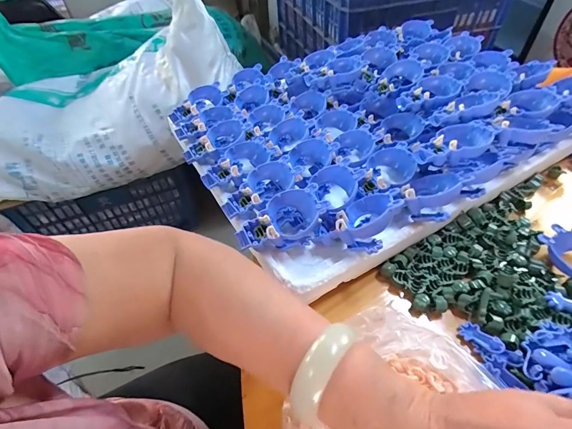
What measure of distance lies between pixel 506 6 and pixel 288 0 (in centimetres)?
80.3

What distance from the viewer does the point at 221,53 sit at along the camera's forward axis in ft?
3.12

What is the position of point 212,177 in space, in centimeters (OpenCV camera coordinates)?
(-9.3, -4.6, 41.0)

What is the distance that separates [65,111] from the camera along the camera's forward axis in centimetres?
101.7

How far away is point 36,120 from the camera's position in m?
0.98

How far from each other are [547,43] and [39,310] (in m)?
2.02

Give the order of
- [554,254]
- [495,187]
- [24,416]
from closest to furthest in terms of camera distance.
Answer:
[24,416] < [554,254] < [495,187]

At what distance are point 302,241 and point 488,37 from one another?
1257 millimetres

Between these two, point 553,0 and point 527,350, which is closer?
point 527,350

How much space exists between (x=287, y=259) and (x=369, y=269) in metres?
0.09

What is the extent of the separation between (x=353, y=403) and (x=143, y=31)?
1.43 m

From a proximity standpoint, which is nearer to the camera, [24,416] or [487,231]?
[24,416]

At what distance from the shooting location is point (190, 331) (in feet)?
0.82

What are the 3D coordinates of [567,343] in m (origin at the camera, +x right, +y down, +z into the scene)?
(0.250, 0.114, 0.289)

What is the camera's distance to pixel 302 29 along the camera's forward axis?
135.9cm

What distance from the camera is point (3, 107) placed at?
1041 mm

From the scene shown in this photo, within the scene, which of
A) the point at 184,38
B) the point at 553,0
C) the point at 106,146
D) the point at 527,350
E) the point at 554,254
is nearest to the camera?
the point at 527,350

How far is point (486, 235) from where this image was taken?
15.48 inches

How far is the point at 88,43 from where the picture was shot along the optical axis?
3.851 feet

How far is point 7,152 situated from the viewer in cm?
96.3

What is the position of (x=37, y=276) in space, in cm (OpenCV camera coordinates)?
(-13.9, 3.5, 18.2)

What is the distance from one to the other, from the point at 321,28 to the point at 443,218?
1139mm

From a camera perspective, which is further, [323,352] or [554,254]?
[554,254]
